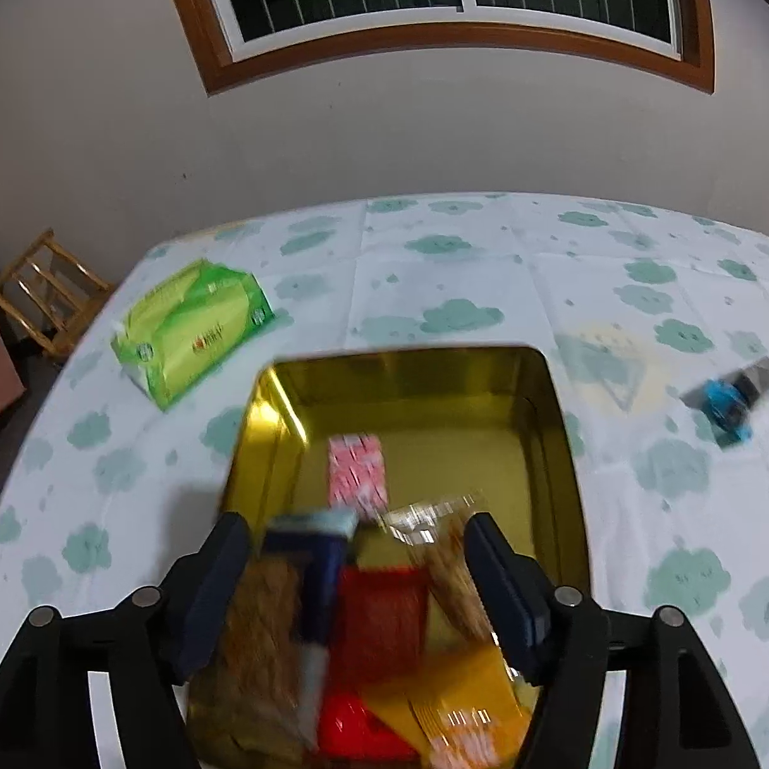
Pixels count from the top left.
Operator: ok so the red packet near [355, 457] and the green tissue pack, which one is further away from the camera in this shot
Answer in a sentence.
Robot: Comparing the green tissue pack and the red packet near [355, 457], the more distant object is the green tissue pack.
Operator: Can you estimate how wide the red packet near [355, 457] actually is? Answer in a sentence.
Robot: The red packet near [355, 457] is roughly 3.1 cm across.
